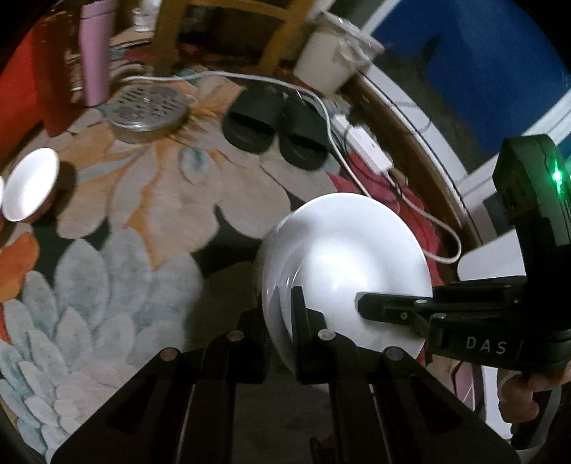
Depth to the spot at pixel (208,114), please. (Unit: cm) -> roughly 33.8 cm
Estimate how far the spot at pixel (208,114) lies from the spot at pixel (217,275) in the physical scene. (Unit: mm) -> roughly 292 mm
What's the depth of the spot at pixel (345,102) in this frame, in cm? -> roughly 62.0 cm
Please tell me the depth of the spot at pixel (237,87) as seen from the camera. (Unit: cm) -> roughly 41.2 cm
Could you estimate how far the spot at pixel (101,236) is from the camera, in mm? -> roughly 192 mm
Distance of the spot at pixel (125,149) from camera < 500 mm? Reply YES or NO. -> YES
